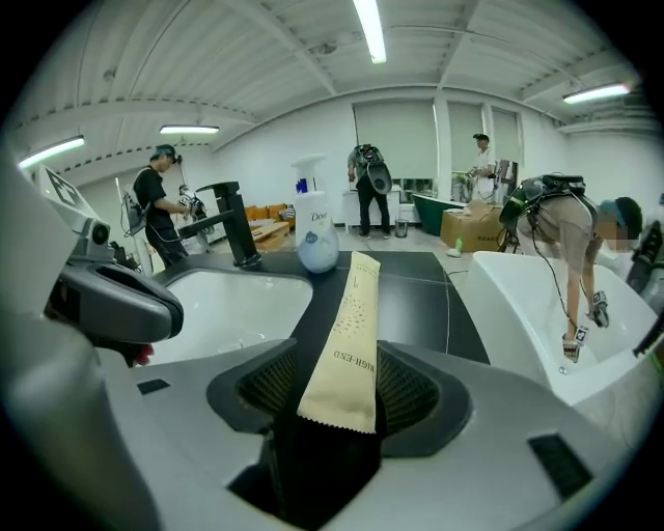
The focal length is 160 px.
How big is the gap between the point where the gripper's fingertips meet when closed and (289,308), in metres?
0.11

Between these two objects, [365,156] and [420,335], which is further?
[365,156]

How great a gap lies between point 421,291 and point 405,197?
3450mm

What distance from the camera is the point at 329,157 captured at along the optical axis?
2834 millimetres

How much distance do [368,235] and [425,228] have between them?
1.04m

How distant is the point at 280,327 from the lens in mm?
159

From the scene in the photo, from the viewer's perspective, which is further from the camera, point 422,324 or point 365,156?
point 365,156

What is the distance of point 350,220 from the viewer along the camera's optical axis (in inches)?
114.25

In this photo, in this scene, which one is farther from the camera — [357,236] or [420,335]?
[357,236]

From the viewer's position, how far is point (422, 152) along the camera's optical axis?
242.8 centimetres

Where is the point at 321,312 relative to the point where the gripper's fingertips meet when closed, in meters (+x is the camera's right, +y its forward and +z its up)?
(-0.007, 0.071, -0.002)

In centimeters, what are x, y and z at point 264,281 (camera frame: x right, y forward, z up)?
(-12.7, 27.6, -3.0)

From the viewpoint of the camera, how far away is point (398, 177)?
2811 millimetres

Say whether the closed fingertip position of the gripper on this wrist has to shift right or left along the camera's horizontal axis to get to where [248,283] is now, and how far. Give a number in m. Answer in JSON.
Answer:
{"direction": "left", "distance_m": 0.154}

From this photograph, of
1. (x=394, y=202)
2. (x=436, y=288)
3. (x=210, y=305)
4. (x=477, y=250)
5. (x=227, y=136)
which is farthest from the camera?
(x=227, y=136)

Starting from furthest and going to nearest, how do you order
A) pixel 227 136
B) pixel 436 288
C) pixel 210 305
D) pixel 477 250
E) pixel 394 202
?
pixel 227 136 → pixel 394 202 → pixel 477 250 → pixel 210 305 → pixel 436 288

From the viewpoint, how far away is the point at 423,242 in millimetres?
2232

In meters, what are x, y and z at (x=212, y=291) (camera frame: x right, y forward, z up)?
(-0.238, 0.264, -0.053)

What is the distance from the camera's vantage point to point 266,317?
19.5 cm

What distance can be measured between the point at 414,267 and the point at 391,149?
339.3cm

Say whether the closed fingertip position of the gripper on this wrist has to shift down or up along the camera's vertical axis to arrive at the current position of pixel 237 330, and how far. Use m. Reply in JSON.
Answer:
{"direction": "down", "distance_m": 0.031}

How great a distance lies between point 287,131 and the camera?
2733 millimetres

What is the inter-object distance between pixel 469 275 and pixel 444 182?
9.169 feet

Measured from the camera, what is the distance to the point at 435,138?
220.0 centimetres

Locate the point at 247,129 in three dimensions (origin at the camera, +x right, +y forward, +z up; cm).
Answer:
(-203.1, 276.9, 323.7)

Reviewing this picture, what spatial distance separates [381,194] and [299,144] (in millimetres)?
2164

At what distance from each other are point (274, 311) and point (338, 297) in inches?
3.58
